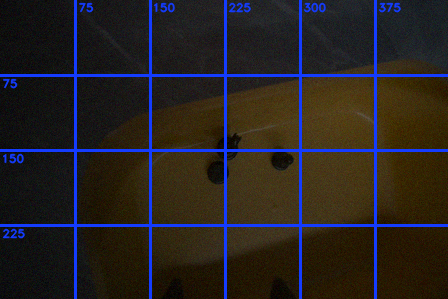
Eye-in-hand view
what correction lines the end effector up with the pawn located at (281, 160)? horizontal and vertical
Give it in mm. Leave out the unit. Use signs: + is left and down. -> [-46, -8]
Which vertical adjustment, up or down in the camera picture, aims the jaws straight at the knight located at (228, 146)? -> up
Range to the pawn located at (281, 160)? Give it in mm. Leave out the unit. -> 185
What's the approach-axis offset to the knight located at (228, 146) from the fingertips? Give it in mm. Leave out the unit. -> 104
